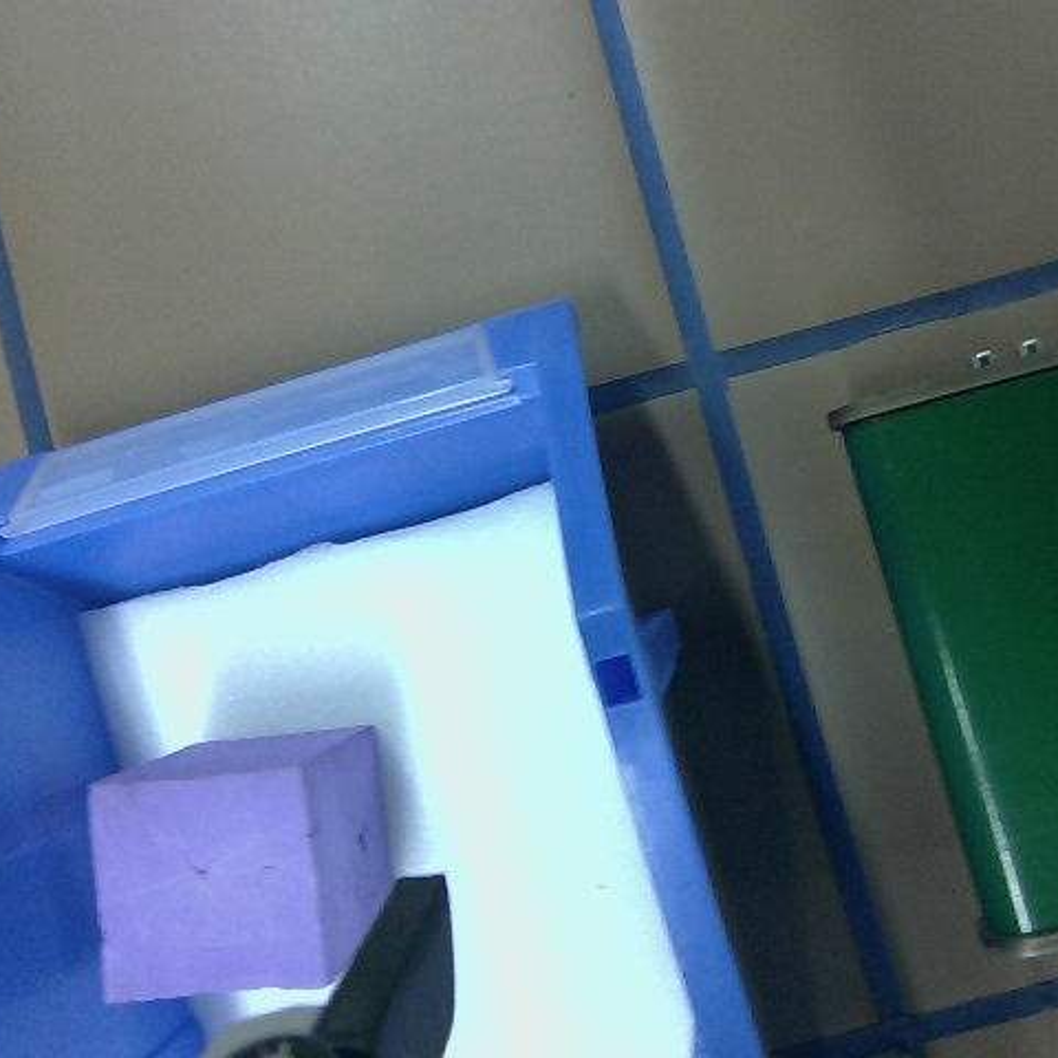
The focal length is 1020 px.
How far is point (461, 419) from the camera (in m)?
0.295
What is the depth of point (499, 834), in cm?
32.7
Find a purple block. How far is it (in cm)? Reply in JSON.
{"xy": [241, 860], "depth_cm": 26.9}
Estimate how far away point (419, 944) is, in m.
0.125
